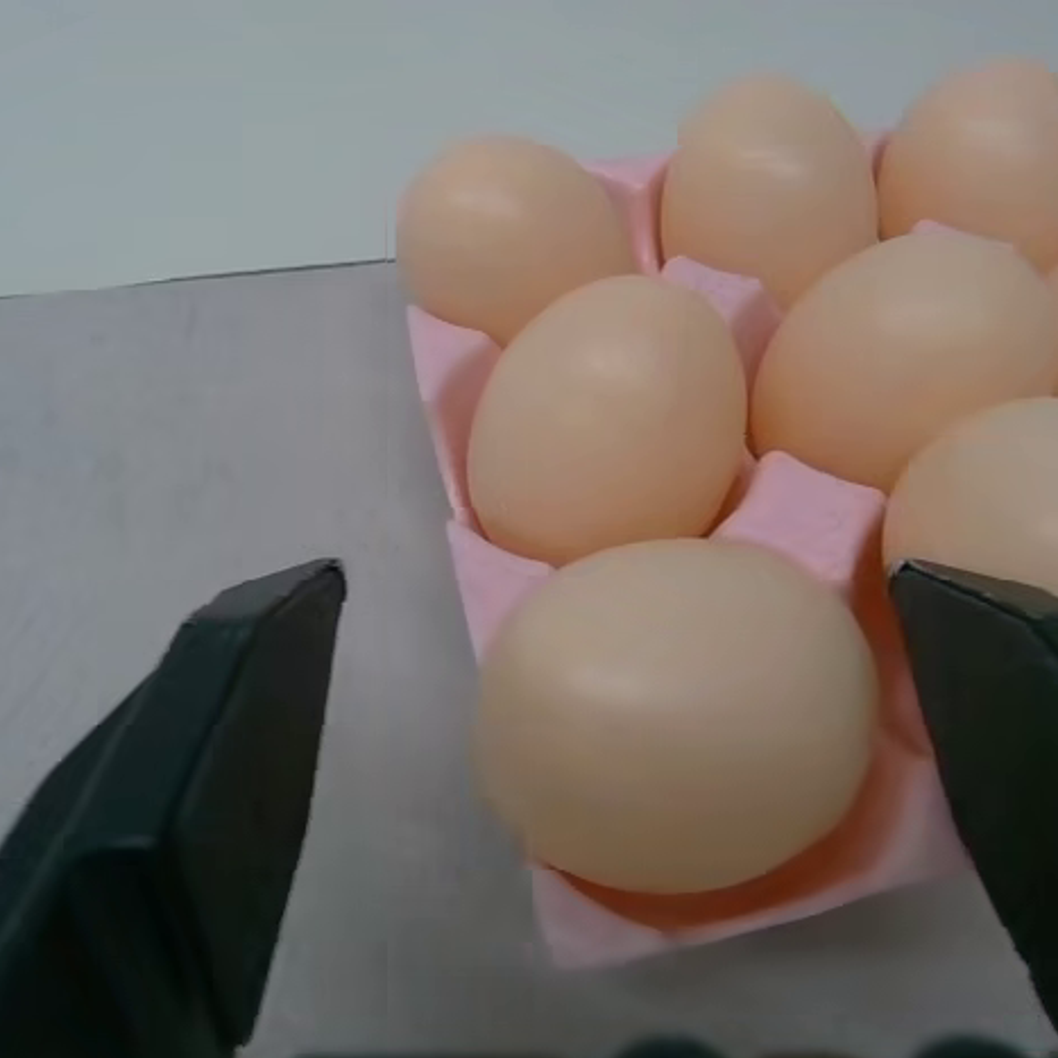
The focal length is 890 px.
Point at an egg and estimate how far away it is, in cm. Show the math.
Location: (504, 225)
Endpoints: (406, 285), (594, 179)
Size in the image = sqrt((594 - 406)**2 + (285 - 179)**2) = 216 px
Physical size ~ 3.5 cm
Distance = focal length * physical size / size in the image = 890 * 3.5 / 216 = 14.4 cm
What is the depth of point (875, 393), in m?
0.12
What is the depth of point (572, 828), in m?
0.09
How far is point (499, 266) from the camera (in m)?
0.14
